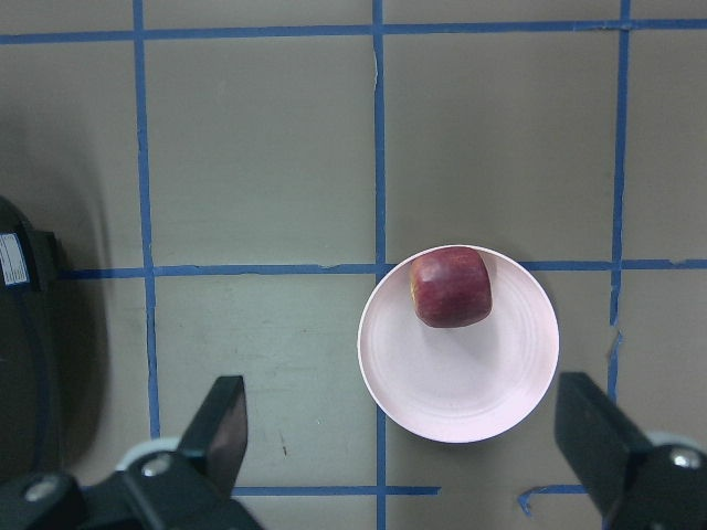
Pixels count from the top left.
### Check: the apple lies to the left of the end effector?
A: No B: Yes
A

### How far forward until the jaws are level with the apple?
A: 87.8 cm B: 50.6 cm C: 29.2 cm
C

